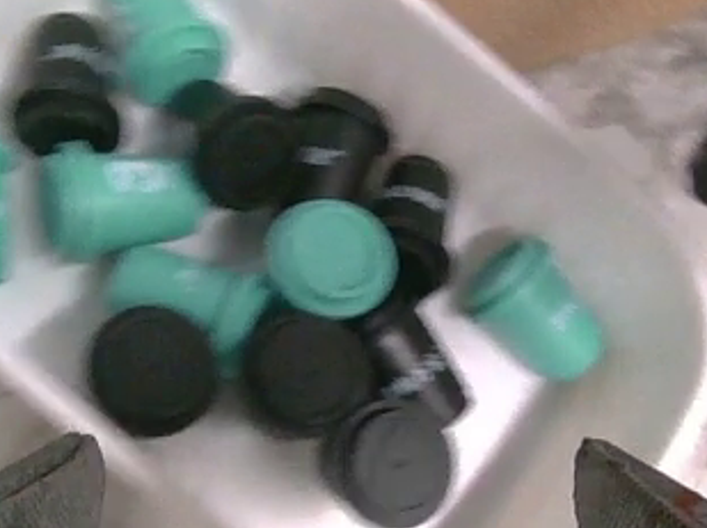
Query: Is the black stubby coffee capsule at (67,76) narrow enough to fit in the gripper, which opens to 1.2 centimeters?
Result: No.
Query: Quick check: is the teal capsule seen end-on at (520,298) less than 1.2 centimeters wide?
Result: No.
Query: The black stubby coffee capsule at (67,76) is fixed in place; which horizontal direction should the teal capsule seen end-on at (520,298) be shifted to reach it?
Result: Left.
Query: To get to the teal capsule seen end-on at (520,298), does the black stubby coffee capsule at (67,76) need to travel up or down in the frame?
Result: Down.
